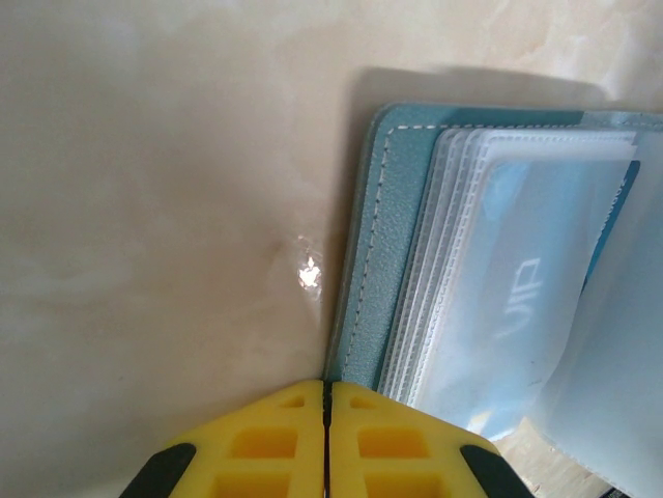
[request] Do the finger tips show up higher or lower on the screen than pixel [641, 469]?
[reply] higher
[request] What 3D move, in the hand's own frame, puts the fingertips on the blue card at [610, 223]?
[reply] right 69 mm, up 35 mm, forward 23 mm
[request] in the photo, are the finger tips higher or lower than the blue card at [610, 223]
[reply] lower
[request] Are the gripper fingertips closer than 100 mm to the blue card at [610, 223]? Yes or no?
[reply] yes
